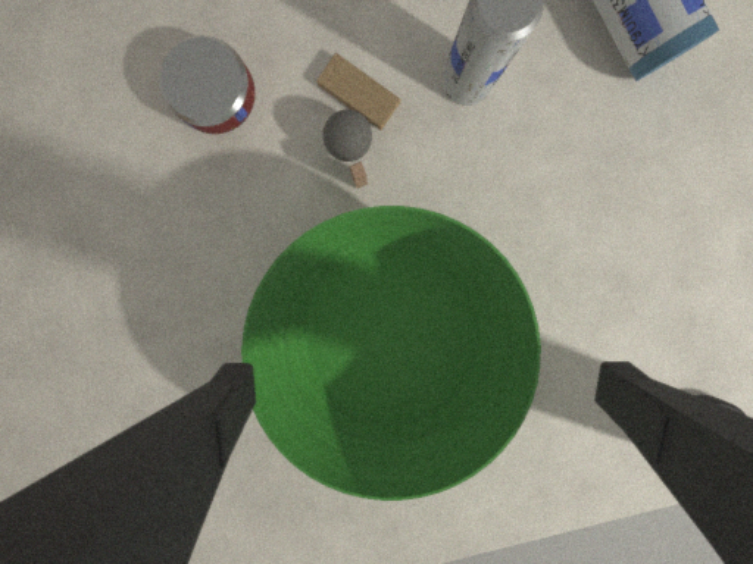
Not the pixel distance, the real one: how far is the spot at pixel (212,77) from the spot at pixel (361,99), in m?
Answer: About 0.143 m.
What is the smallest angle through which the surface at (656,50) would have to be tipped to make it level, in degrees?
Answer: About 56°.
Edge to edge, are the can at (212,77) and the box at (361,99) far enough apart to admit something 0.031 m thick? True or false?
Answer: True.
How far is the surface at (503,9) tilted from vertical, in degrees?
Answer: About 90°.
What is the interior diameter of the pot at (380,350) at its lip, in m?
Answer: About 0.244 m.
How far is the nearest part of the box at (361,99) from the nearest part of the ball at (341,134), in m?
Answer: About 0.008 m.
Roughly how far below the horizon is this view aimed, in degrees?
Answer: About 86°.
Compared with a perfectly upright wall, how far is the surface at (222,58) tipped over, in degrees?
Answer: About 89°.
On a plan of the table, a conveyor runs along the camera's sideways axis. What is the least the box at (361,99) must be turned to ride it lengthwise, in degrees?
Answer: About 35°.
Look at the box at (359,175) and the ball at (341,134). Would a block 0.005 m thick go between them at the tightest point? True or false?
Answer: True.
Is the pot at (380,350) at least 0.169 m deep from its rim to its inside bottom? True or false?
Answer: False.
